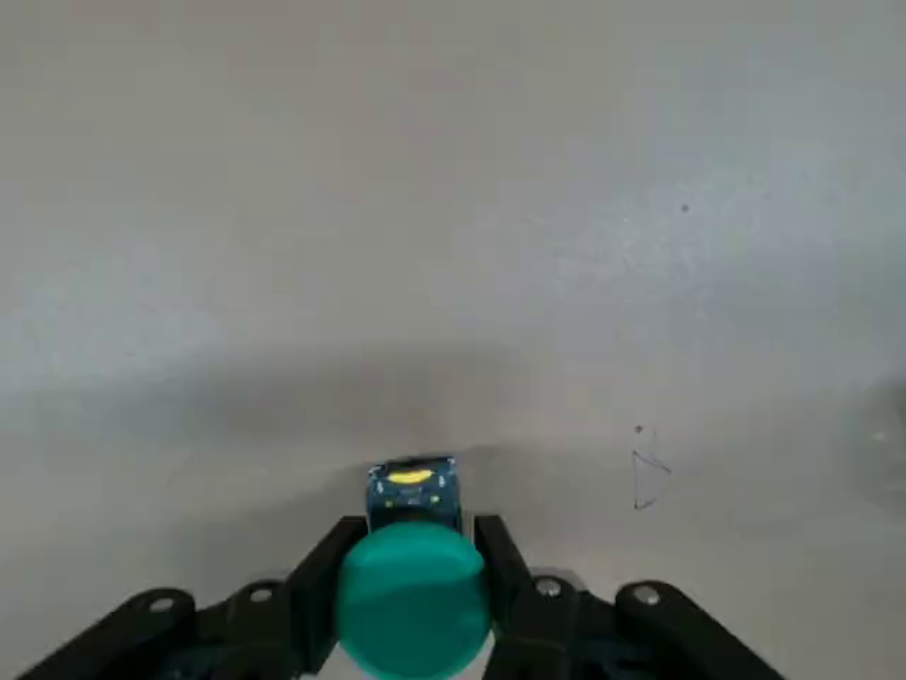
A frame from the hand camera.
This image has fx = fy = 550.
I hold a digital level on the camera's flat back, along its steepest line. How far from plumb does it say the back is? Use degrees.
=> 87
